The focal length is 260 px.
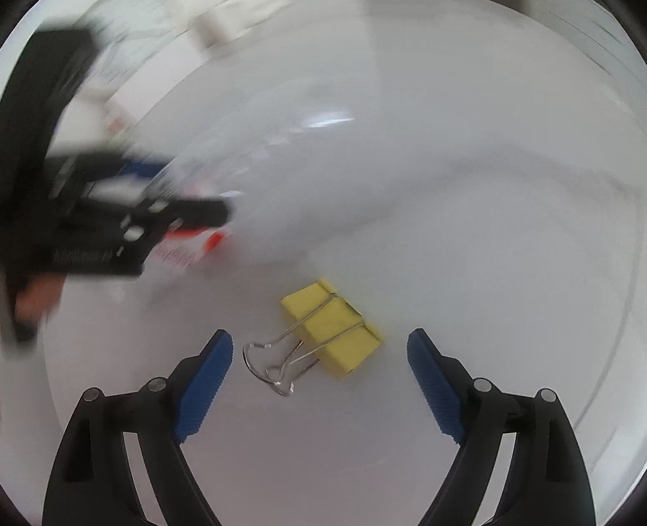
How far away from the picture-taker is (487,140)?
5.84 inches

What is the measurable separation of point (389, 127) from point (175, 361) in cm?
24.0

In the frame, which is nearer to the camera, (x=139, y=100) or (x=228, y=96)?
(x=228, y=96)

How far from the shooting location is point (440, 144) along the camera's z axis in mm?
157

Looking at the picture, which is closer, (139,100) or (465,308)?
(465,308)

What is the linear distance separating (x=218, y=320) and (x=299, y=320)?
0.063 m

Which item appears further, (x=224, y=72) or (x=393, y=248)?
(x=224, y=72)

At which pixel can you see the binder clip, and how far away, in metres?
(333,333), 0.129 metres

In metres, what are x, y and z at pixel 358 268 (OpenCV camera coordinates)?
(0.020, 0.003, 0.145)

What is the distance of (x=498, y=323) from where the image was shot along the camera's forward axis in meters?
0.115

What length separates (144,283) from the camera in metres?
0.187

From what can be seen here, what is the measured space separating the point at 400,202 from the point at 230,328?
0.135 metres

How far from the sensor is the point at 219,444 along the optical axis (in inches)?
5.14

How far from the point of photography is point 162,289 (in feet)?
0.585

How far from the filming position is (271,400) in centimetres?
13.3

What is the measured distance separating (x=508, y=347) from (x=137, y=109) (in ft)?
1.944

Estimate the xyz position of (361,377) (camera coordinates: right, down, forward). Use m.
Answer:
(0.020, 0.061, 0.126)

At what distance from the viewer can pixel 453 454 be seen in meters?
0.098
